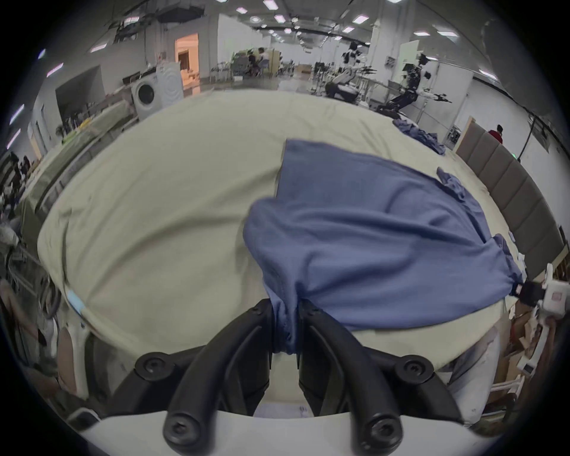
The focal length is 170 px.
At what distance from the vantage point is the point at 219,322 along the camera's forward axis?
118mm

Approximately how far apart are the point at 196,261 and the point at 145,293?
6.4 cm

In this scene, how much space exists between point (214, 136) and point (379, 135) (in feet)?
1.664

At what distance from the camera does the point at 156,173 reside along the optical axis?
0.222 meters

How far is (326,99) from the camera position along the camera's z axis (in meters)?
0.731

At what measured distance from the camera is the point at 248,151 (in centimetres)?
27.7

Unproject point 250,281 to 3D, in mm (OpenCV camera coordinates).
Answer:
(-31, 47, 144)

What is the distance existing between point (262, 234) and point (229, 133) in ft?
0.955

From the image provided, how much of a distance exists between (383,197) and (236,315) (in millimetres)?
232

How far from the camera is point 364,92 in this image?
288.5cm

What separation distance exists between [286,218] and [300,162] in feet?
0.440

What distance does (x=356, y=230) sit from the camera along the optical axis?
0.167 meters

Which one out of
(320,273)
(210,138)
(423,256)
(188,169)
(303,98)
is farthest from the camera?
(303,98)

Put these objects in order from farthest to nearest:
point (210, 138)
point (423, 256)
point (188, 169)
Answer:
point (210, 138) → point (188, 169) → point (423, 256)

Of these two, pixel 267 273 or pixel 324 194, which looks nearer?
pixel 267 273

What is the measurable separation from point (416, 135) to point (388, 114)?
6.183 ft

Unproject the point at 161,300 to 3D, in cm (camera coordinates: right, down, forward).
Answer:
(-11.3, 6.6, 11.8)

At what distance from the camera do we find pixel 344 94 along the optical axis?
2.797m

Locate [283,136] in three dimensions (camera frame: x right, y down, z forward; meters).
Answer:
(-0.003, -0.200, 0.330)

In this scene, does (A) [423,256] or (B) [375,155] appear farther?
(B) [375,155]

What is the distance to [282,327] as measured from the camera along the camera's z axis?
0.302ft

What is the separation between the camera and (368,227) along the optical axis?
17.4 centimetres
